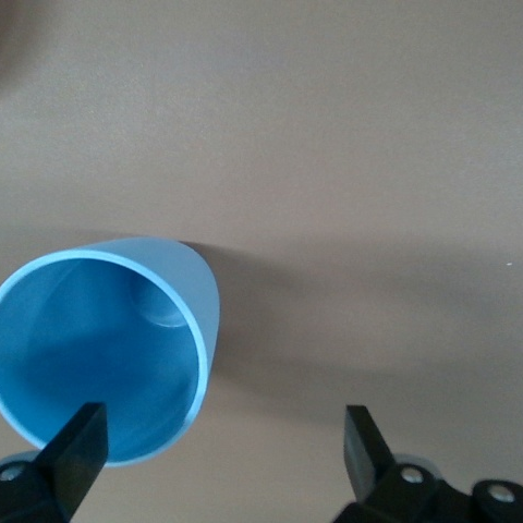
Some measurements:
Query: As viewed from the wrist camera, by how much is the blue cup above or below the gripper's line?
Result: up: 0.8 inches
Query: How far forward must the end effector still travel before its fingertips come level with the blue cup?
Result: approximately 2.6 inches
Query: Determine if the blue cup is positioned left of the end effector. True or false?
Result: true
